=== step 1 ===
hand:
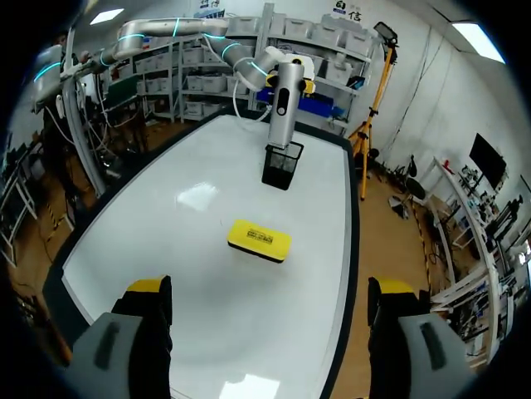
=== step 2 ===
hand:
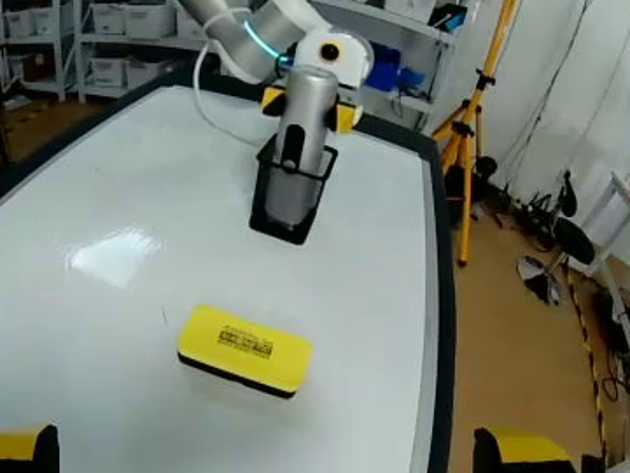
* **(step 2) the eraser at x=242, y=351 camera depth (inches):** 11.8
